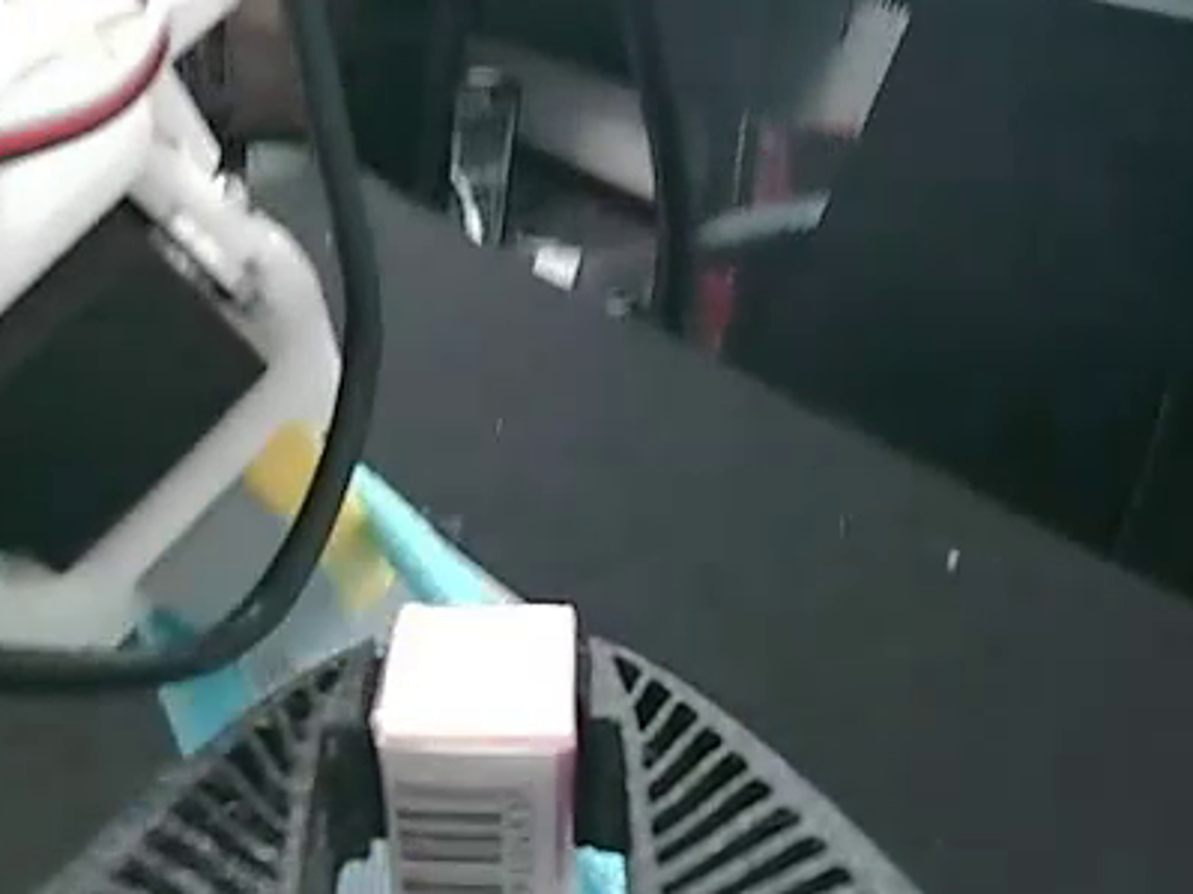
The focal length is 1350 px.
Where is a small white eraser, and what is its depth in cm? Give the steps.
Location: (470, 823)
Edges: (387, 865), (569, 865)
Span in pixels = 569 - 387 = 182 px
Physical span ≈ 1.7 cm
Distance = focal length · physical span / span in pixels = 1350 · 1.7 / 182 = 12.6 cm
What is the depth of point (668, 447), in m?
0.494
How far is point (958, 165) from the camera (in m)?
0.690
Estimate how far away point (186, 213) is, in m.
0.151
